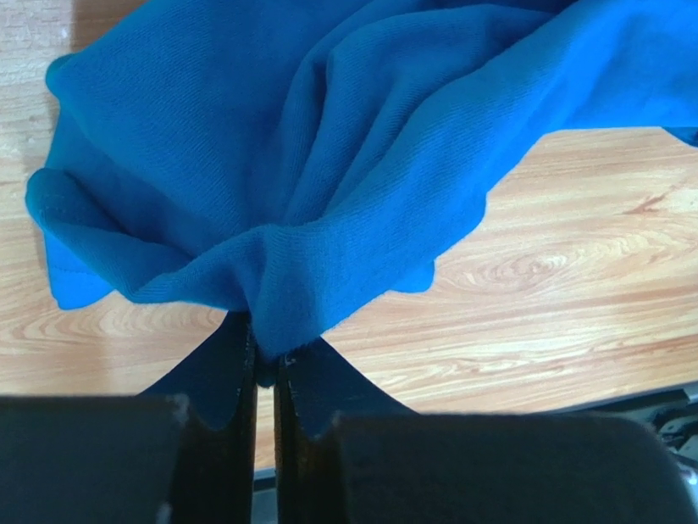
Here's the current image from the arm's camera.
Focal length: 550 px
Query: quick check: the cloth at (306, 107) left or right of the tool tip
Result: right
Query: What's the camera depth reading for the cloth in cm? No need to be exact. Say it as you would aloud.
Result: sixteen centimetres
